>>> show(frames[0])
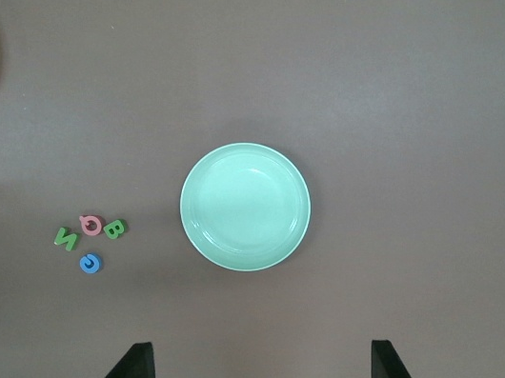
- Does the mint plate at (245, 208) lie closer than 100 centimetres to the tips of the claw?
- yes
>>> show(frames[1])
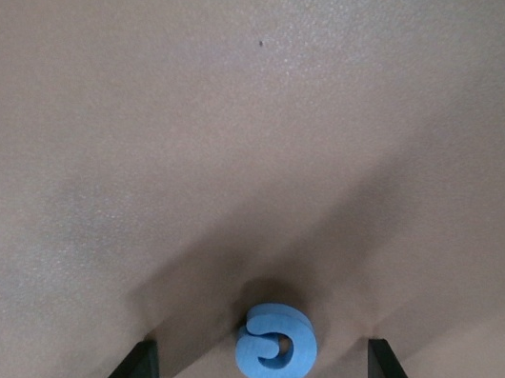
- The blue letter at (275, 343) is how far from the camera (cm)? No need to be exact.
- ~14 centimetres
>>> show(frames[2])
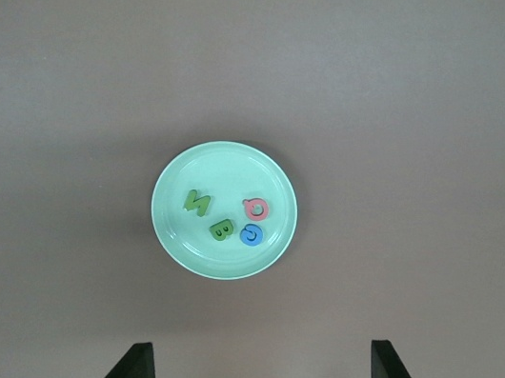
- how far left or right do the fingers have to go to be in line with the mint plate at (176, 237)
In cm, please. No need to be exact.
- left by 14 centimetres
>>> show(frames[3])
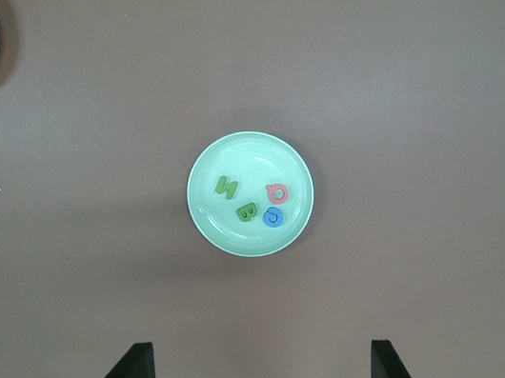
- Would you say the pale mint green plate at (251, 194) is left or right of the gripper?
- left
